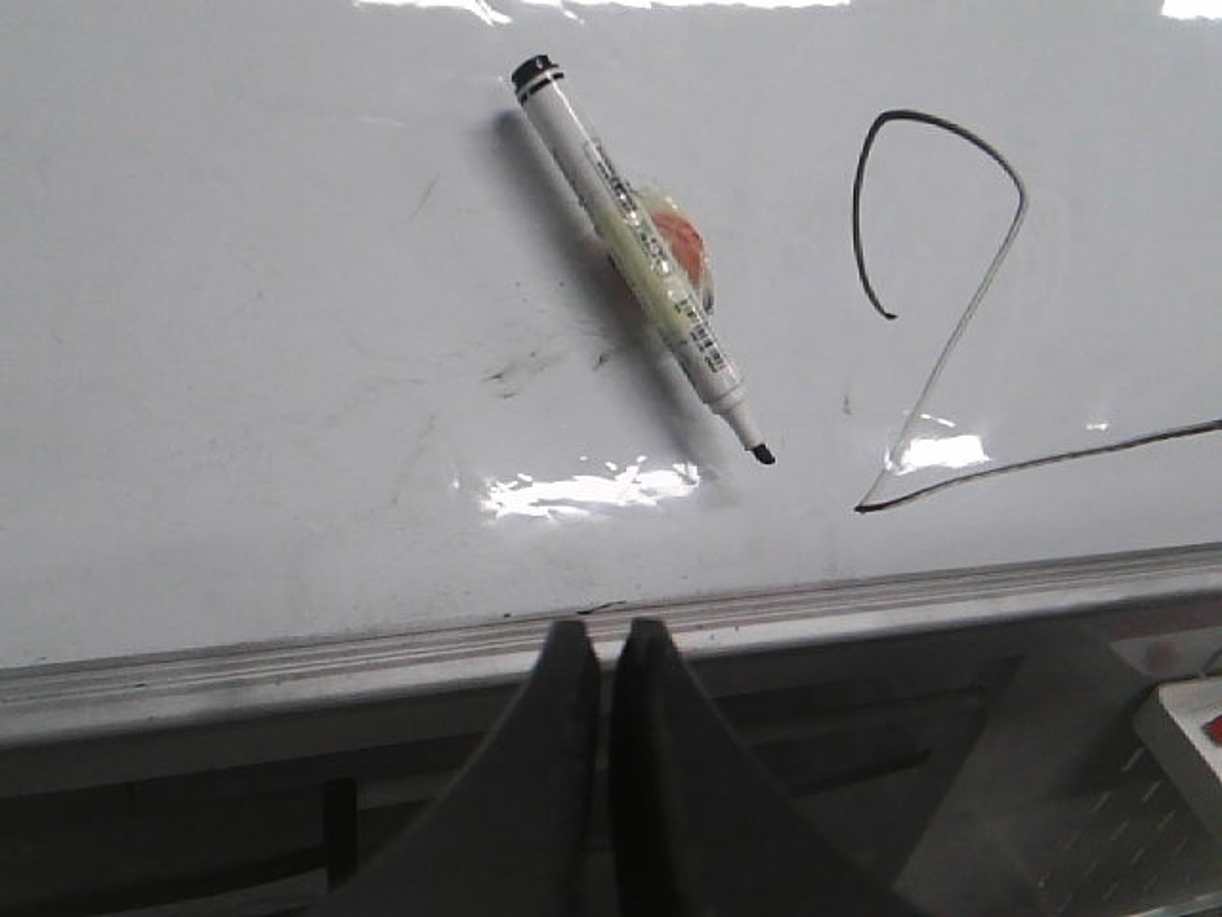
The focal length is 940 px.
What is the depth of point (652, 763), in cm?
8.2
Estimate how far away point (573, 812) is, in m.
0.074
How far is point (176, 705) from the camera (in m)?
0.243
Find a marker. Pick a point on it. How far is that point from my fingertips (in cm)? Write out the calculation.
Where the fingertips would meet: pixel (608, 688), depth ≈ 11.6 cm
Marker: pixel (621, 220), depth ≈ 27.1 cm
Forward = object depth - fingertip depth = 27.1 - 11.6 = 15.5 cm
Right of the fingertips ≈ 0.3 cm
Down from the fingertips ≈ -9.0 cm
Total distance = sqrt(forward^2 + right^2 + down^2) = sqrt(15.5^2 + 0.3^2 + (-9.0)^2) = 17.9 cm
